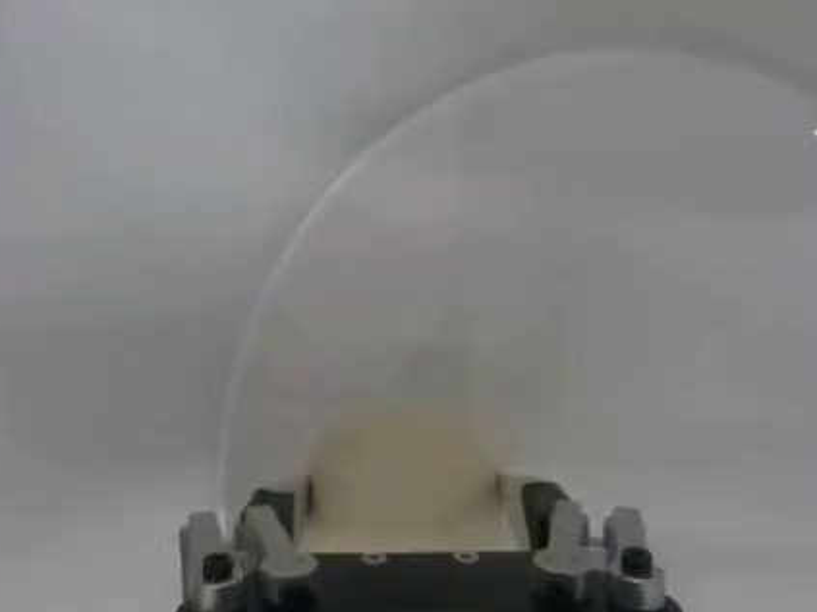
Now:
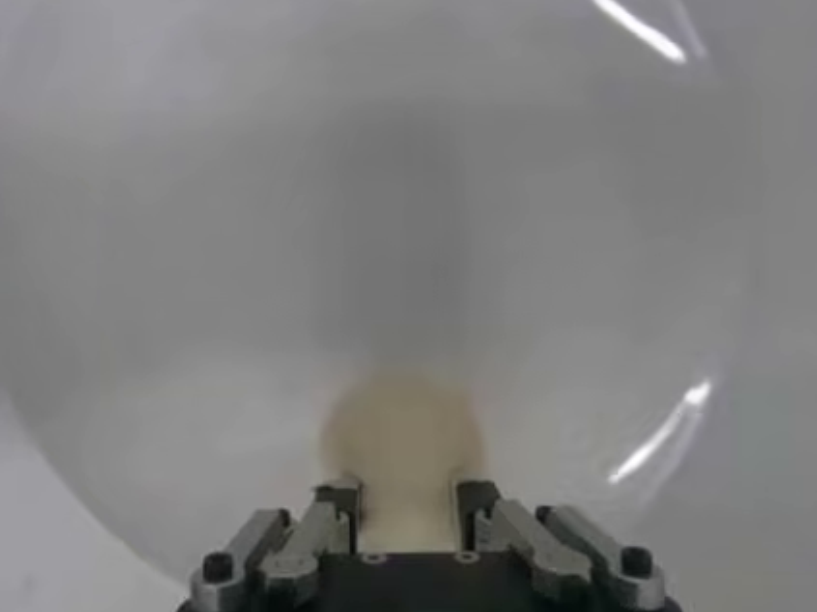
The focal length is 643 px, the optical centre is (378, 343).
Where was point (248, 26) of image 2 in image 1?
[529, 232]
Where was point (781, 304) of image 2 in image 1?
out of view
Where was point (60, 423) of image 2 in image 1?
hidden
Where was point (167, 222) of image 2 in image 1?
[410, 412]
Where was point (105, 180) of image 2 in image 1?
[359, 360]
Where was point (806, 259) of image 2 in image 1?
out of view
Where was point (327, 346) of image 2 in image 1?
hidden
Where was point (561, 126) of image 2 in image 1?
out of view
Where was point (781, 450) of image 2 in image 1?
out of view
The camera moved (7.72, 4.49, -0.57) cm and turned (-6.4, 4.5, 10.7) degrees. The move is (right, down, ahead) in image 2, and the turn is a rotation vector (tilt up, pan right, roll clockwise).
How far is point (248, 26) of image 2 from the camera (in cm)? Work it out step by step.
Same point in image 1: (529, 232)
Lens distortion: small
Without the rotation = (529, 232) rotated by (6.4, -4.5, -10.7) degrees = (450, 137)
Disparity in x = 450 - 248 = 202 px
Pixels from centre = 450 - 378 = 72 px
Depth = (focal length * move right - pixels from centre * move ahead) / disparity = (643 * 7.72 - 72 * (-0.57)) / 202 = (4963.96 - (-41.04)) / 202 = 5005 / 202 = 24.8 cm
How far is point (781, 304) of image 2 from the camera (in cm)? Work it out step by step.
Same point in image 1: out of view, so can't triangulate
Depth by eye: about 29.4 cm
